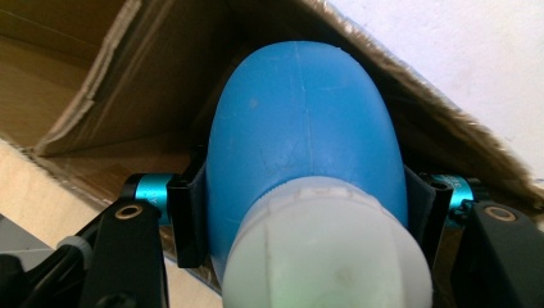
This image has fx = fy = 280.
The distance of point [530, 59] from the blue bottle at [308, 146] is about 26.4 cm.
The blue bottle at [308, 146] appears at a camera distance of 7.6 cm.
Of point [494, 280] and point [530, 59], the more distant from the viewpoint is point [530, 59].
